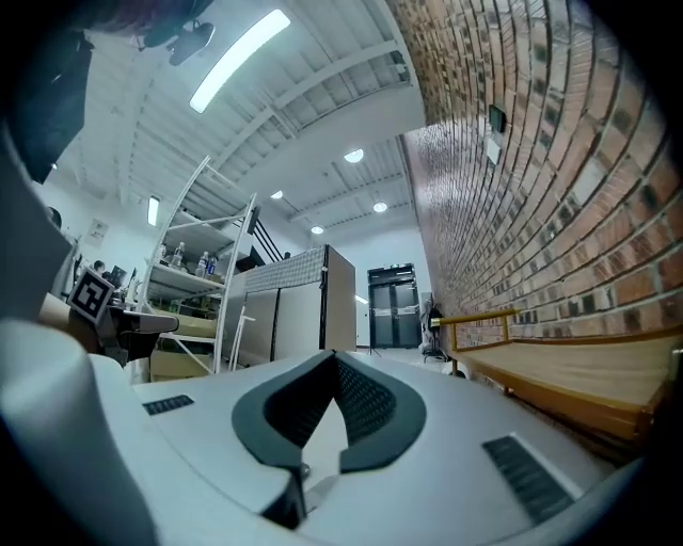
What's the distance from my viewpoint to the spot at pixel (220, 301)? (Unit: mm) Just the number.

4066

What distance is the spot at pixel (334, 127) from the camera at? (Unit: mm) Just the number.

1277

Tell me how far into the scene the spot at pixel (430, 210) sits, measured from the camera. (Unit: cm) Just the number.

258.2

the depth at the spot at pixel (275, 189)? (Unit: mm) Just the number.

2011

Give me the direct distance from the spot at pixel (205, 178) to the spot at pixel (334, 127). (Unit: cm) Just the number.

128.9

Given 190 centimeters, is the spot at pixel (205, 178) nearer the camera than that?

Yes

